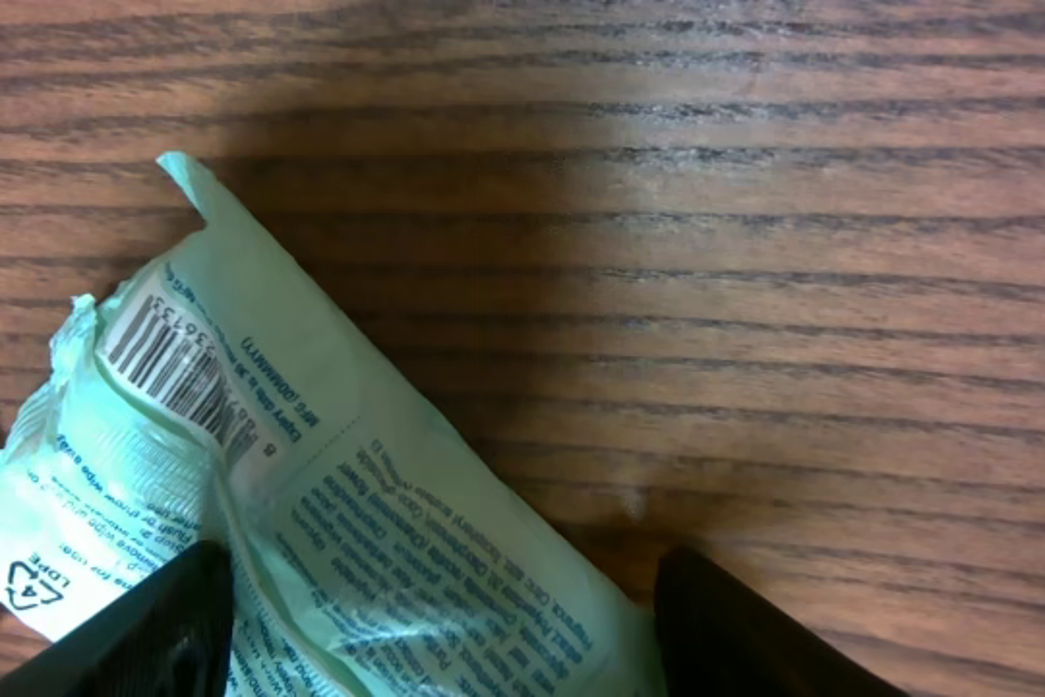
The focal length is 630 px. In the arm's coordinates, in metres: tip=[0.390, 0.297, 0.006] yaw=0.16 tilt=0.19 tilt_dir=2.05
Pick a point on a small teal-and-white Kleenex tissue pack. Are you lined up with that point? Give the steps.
Small teal-and-white Kleenex tissue pack: pixel (225, 423)
Going straight down, the gripper lands at: (457, 576)
Gap right in the image ≈ -0.028 m
Gap up in the image ≈ 0.028 m
Image right, in the arm's axes = (cos(yaw), sin(yaw)) = (cos(0.16), sin(0.16)) = (0.987, 0.159)
Image up, in the arm's axes = (-sin(yaw), cos(yaw)) = (-0.159, 0.987)
Move = gap right × image right + gap up × image up = -0.028 × (0.987, 0.159) + 0.028 × (-0.159, 0.987) = (-0.032, 0.023) m
Target = tip + move = (0.390, 0.297) + (-0.032, 0.023) = (0.358, 0.320) m
Length of the move = √((-0.032)² + 0.023²) = 0.039 m
Lined up (within 0.02 m)? 0.039 ≥ 0.02, so no
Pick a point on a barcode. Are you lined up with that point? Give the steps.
Barcode: pixel (161, 357)
Going straight down, the gripper lands at: (457, 576)
Gap right in the image ≈ -0.037 m
Gap up in the image ≈ 0.036 m
Image right, in the arm's axes = (cos(yaw), sin(yaw)) = (cos(0.16), sin(0.16)) = (0.987, 0.159)
Image up, in the arm's axes = (-sin(yaw), cos(yaw)) = (-0.159, 0.987)
Move = gap right × image right + gap up × image up = -0.037 × (0.987, 0.159) + 0.036 × (-0.159, 0.987) = (-0.042, 0.030) m
Target = tip + move = (0.390, 0.297) + (-0.042, 0.030) = (0.348, 0.327) m
Length of the move = √((-0.042)² + 0.030²) = 0.052 m
Lined up (within 0.02 m)? 0.052 ≥ 0.02, so no
